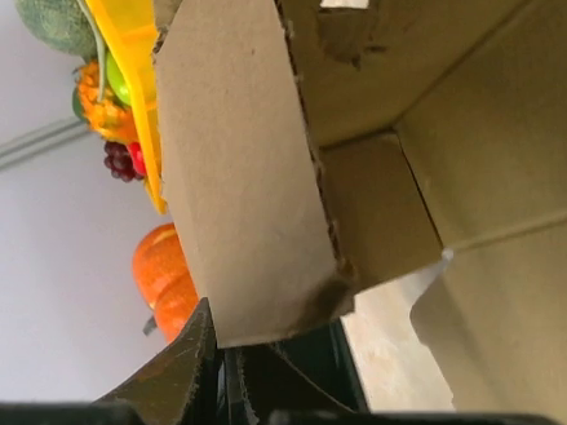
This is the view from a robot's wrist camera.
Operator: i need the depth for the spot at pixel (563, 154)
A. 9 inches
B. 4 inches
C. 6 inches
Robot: C
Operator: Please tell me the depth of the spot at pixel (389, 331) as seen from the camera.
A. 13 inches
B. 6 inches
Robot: A
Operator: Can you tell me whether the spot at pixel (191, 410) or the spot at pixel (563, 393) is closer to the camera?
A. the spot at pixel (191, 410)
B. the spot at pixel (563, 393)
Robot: A
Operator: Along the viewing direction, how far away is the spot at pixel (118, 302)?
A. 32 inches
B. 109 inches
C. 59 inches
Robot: A
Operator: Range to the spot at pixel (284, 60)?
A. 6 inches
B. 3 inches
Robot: B
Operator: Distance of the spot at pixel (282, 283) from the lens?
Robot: 3 inches
